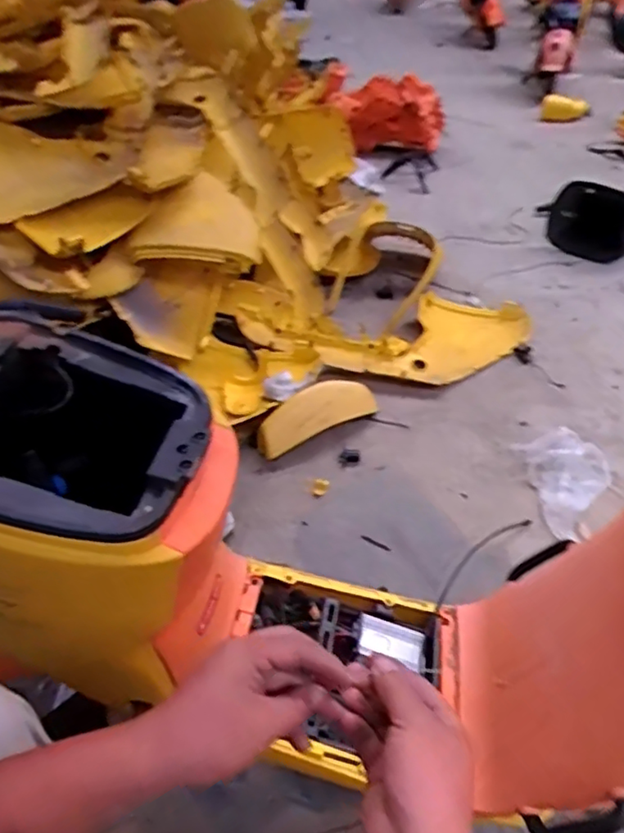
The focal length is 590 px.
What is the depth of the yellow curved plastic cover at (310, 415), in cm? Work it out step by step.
Edges: (257, 444), (371, 392)
Real size ≈ 28.3 cm
Size in the image = √((371 − 257)² + (444 − 392)²) = 125 px
Distance = focal length × real size / size in the image = 590 × 28.3 / 125 = 133.6 cm
